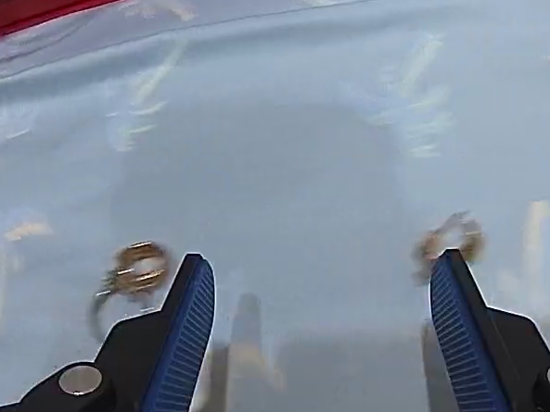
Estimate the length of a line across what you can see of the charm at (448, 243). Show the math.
Physical span ~ 2.0 cm
Edge pixels: (414, 259), (480, 230)
Span in the image = sqrt((480 - 414)**2 + (259 - 230)**2) = 72 px
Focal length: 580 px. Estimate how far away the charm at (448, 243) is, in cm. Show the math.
Distance from the camera = focal length * physical span / span in the image = 580 * 2.0 / 72 = 16.1 cm
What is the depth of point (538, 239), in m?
0.146
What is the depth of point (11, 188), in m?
0.207
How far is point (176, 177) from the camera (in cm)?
19.1
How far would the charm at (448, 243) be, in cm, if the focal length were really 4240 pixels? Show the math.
Distance from the camera = focal length * physical span / span in the image = 4240 * 2.0 / 72 = 117.8 cm
